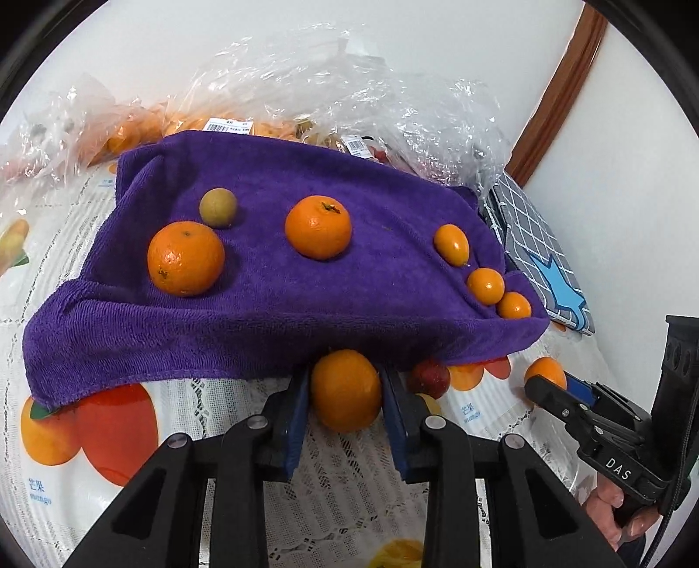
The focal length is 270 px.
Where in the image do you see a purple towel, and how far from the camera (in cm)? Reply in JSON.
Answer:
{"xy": [271, 315], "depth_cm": 9.9}

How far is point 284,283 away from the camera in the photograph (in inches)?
6.08

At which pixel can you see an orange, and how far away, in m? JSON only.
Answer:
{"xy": [346, 390], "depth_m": 0.101}

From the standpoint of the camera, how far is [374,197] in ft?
0.878

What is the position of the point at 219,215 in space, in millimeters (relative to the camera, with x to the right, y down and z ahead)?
(-80, -55, 152)

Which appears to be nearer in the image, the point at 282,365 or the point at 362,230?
the point at 282,365

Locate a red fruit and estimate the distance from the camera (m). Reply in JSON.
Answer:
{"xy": [430, 378], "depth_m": 0.131}

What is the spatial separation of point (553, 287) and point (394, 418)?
1.189ft

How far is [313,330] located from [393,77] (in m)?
0.372

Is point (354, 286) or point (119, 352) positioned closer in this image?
point (119, 352)

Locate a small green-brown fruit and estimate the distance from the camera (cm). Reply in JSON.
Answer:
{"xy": [217, 208], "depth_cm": 15.0}

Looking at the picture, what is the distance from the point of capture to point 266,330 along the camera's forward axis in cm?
9.7

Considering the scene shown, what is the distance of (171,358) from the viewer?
89 millimetres

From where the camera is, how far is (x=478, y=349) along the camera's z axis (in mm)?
161

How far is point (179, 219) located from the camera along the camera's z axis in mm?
155

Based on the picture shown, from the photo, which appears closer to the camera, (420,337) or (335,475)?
(335,475)

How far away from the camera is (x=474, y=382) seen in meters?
0.166

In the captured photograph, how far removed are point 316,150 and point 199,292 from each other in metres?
0.189

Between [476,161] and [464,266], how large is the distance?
0.633ft

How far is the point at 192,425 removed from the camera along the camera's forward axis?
93 millimetres

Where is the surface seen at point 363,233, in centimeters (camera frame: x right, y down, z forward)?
(1.5, -5.7, 21.7)
